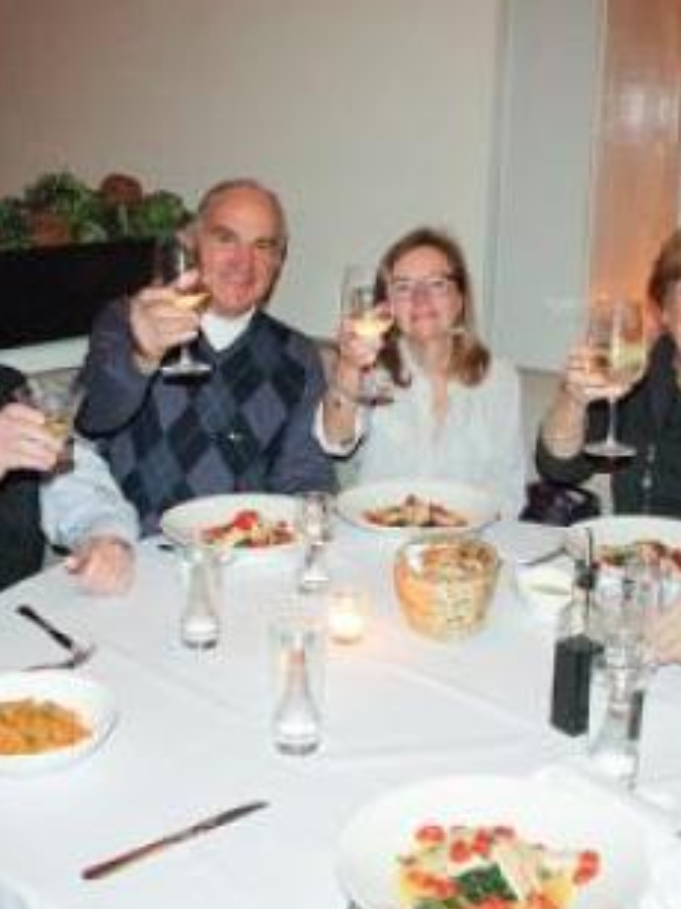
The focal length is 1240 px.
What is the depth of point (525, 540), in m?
2.215
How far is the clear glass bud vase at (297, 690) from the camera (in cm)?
148.1
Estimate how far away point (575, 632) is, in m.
1.508
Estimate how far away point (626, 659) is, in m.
1.428
